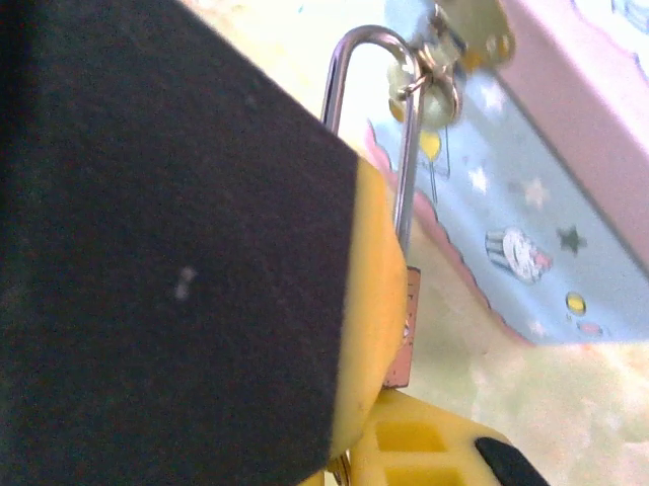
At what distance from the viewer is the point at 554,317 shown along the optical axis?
0.113 metres

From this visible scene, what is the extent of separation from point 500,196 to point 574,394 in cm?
7.9

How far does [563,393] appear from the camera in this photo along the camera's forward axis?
0.426ft

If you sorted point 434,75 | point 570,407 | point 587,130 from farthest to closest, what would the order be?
point 570,407 > point 434,75 > point 587,130

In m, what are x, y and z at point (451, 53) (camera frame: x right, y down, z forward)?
(0.027, -0.042, 0.085)

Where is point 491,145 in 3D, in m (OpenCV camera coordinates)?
(0.039, -0.023, 0.092)

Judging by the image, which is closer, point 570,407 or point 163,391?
point 163,391

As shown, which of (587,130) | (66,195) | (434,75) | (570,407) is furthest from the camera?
(570,407)

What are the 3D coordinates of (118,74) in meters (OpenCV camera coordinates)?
(-0.015, -0.013, 0.029)

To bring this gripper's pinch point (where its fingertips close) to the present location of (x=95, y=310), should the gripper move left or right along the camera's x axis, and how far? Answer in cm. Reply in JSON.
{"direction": "left", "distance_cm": 1.8}

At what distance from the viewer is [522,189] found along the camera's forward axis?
0.093m

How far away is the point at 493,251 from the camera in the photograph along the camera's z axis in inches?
4.58

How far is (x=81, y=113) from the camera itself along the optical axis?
1.07 inches

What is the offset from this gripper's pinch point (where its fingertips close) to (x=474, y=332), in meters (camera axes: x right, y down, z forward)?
(0.046, -0.007, 0.036)

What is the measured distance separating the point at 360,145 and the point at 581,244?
0.246 ft

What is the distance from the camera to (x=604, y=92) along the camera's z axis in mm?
67

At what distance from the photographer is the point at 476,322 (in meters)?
0.130

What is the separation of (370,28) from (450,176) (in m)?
0.045

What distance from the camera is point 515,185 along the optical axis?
94 mm

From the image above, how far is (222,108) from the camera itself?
0.035 m

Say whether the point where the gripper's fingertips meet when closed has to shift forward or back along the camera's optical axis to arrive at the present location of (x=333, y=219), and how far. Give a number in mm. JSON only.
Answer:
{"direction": "back", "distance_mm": 49}

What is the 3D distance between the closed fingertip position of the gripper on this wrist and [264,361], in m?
0.061

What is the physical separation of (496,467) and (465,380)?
2.79 inches

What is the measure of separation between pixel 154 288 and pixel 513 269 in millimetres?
108

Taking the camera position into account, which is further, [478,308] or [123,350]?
[478,308]

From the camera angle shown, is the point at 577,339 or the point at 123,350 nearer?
the point at 123,350
